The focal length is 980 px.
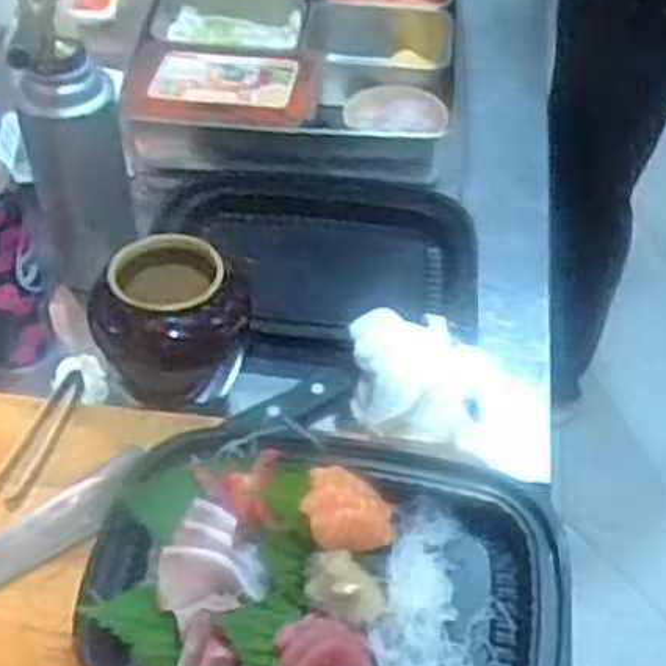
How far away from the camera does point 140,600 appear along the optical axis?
1.680 feet

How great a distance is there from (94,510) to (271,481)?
104mm

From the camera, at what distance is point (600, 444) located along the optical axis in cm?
165.0

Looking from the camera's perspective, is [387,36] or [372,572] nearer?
[372,572]

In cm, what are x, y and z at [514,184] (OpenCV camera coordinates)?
(16.8, -13.7, 89.4)

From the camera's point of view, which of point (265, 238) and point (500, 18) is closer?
point (265, 238)

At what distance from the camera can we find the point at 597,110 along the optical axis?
1520 millimetres

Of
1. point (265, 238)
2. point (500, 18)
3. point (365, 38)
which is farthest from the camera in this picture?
point (500, 18)

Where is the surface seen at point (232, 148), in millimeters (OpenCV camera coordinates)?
(-81, -150, 802)

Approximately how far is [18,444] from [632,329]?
1.388m

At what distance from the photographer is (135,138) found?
81.0cm

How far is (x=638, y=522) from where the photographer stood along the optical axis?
1.549 m

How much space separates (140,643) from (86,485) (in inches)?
4.62

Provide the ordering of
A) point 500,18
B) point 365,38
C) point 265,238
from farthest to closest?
1. point 500,18
2. point 365,38
3. point 265,238

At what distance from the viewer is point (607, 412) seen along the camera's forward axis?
1.692 m

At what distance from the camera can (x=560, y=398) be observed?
1.683m

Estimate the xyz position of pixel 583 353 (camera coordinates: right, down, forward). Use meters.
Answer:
(0.450, 0.037, 1.725)

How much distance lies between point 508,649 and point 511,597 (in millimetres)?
30

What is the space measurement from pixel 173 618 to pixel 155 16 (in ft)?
2.063

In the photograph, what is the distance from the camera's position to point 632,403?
1.705m

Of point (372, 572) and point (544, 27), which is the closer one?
point (372, 572)

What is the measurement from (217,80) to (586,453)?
1.066 meters

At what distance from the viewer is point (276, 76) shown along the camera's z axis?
0.809 metres
